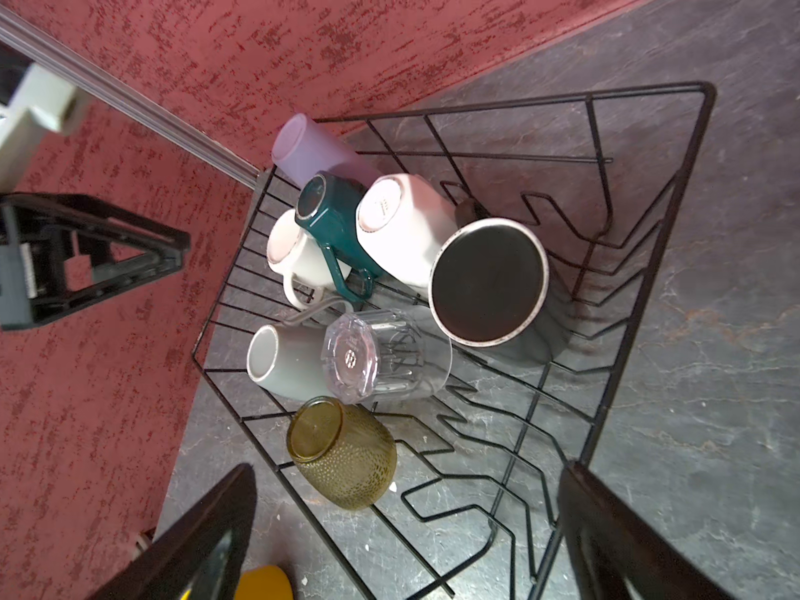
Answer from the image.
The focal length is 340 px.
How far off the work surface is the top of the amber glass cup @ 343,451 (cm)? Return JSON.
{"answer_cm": 13.5}

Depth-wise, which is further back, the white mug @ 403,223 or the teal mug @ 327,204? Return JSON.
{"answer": "teal mug"}

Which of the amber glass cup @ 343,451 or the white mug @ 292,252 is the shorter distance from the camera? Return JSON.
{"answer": "amber glass cup"}

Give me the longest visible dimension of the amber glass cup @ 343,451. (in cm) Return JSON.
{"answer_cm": 9.5}

